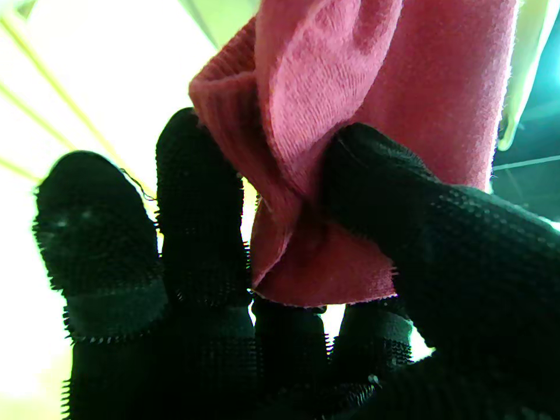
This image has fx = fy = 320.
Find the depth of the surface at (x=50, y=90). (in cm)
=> Around 46.8 cm.
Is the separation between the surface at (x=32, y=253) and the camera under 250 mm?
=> no
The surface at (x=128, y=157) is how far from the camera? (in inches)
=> About 20.4 in from the camera.
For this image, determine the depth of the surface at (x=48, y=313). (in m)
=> About 0.412 m from the camera.
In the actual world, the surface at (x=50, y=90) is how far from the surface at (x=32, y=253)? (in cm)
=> I'd say 23.4 cm.
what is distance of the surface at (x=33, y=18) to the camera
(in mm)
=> Roughly 456 mm from the viewpoint.
